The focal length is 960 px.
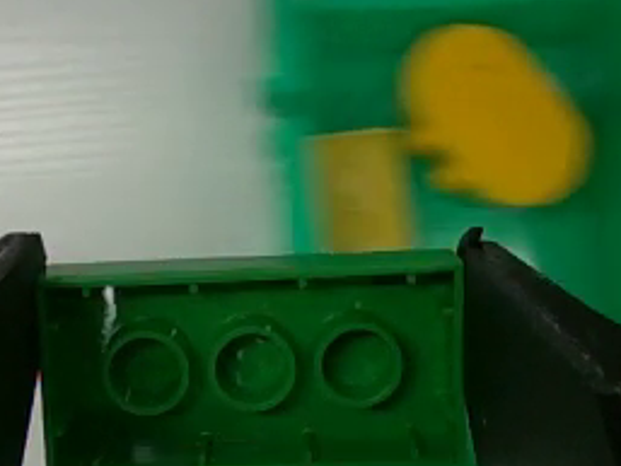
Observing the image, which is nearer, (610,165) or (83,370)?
(83,370)

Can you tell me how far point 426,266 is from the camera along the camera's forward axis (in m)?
0.136

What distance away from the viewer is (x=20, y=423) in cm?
13.3

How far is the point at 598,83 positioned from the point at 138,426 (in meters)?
0.224

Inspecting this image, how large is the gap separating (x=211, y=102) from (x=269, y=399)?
0.683ft

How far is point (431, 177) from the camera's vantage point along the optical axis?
0.330 metres

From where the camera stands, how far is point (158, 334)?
0.134 m

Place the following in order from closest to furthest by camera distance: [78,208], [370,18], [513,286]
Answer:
[513,286], [370,18], [78,208]

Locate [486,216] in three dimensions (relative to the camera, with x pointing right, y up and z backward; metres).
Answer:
(0.060, 0.006, -0.333)

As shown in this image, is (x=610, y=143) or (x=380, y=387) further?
(x=610, y=143)

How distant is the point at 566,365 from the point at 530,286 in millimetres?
26

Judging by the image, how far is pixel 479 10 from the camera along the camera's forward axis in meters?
0.300

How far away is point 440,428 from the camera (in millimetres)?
142

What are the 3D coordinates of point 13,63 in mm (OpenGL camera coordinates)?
(-105, 59, -326)

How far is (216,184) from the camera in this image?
0.330 metres

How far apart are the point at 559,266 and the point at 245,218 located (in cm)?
10.9

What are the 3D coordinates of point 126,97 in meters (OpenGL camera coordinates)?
(-0.064, 0.047, -0.329)

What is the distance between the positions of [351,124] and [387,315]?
19.7 cm

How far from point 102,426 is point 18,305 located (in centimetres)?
2.2

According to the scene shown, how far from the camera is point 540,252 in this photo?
33.4cm

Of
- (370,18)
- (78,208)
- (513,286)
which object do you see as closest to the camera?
(513,286)

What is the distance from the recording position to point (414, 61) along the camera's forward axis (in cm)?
30.6
